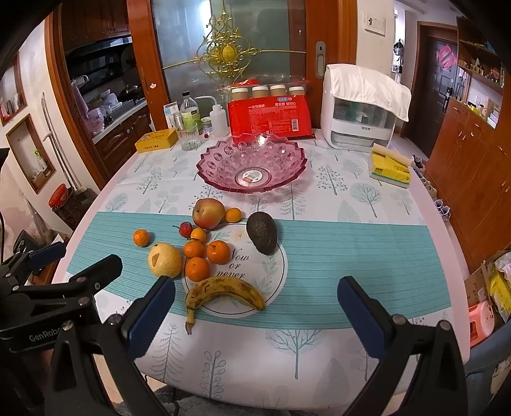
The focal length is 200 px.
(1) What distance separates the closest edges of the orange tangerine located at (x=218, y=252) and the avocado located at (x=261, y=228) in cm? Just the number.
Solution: 4
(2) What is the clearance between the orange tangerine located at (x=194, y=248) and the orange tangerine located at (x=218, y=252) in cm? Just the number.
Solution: 1
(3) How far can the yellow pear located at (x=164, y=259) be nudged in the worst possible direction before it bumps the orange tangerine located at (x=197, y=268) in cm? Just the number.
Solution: 1
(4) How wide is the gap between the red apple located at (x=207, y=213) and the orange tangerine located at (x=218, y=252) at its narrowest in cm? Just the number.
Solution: 4
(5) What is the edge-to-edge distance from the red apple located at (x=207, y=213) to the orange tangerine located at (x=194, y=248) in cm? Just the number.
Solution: 4
